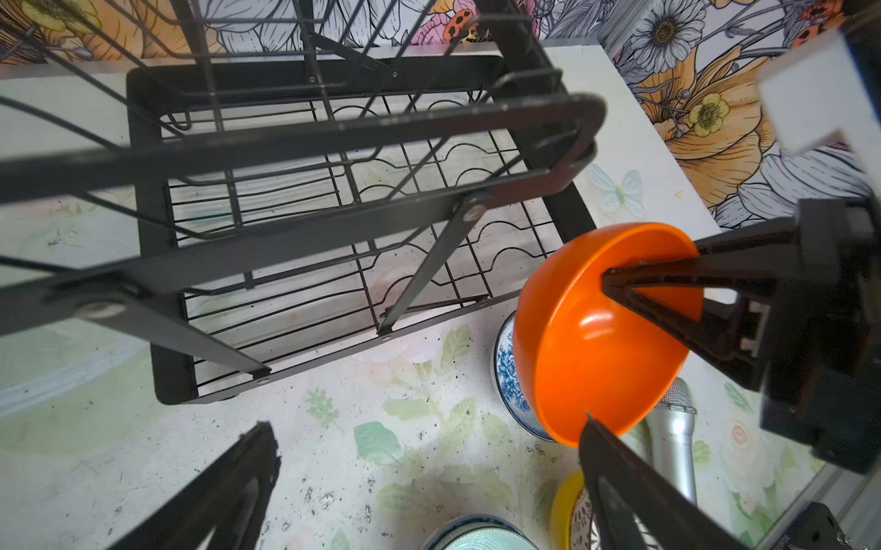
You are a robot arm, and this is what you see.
- Is the plain orange round bowl at x=598, y=363 farther than 21 centimeters from the gripper's fingertips by straight-line distance? Answer yes or no.
= No.
- Relative to the blue floral bowl at x=509, y=388, is the gripper on the right? Answer yes or no.
= No.
- With the blue floral bowl at x=509, y=388 as the destination, does the plain orange round bowl at x=598, y=363 travel closer to the camera or farther from the camera?
= farther
